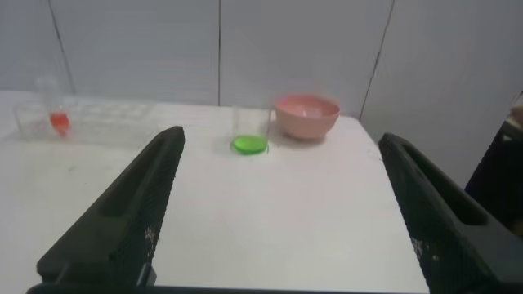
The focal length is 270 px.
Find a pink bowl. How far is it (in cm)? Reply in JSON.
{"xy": [309, 106], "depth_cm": 66.1}
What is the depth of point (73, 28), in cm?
65.1
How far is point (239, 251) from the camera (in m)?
0.332
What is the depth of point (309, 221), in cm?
38.6
